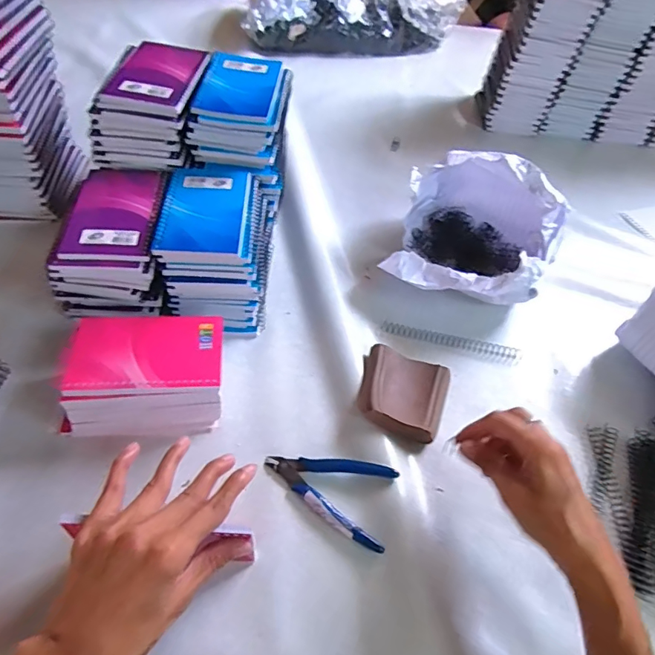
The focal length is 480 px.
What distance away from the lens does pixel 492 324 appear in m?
0.587

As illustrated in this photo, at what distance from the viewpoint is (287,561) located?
0.392 metres

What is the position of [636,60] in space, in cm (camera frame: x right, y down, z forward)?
(50.0, -43.2, 77.1)

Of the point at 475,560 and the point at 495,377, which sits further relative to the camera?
the point at 495,377

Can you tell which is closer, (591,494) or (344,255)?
(591,494)

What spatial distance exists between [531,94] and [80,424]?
835 mm

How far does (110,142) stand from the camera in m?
0.524

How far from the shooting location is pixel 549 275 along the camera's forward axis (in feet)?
2.123

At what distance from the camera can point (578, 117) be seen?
842 millimetres

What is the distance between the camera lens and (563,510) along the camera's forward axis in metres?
0.319

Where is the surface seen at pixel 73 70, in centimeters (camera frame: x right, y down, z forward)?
(-44.8, -45.3, 83.9)

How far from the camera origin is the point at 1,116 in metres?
0.503

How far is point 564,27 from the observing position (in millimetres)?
728

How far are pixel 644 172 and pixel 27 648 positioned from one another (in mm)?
1035

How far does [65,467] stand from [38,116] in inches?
15.92

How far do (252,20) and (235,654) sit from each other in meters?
1.012

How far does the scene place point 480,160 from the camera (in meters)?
0.566

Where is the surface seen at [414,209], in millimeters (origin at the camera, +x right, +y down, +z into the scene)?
(111, -150, 603)

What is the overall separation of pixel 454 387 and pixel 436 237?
0.737 feet

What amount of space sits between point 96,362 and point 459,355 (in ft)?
1.234

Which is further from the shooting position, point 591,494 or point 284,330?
point 284,330

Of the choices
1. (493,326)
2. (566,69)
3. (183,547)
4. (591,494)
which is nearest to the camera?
(183,547)

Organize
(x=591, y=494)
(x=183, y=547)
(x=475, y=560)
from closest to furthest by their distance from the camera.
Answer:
1. (x=183, y=547)
2. (x=475, y=560)
3. (x=591, y=494)
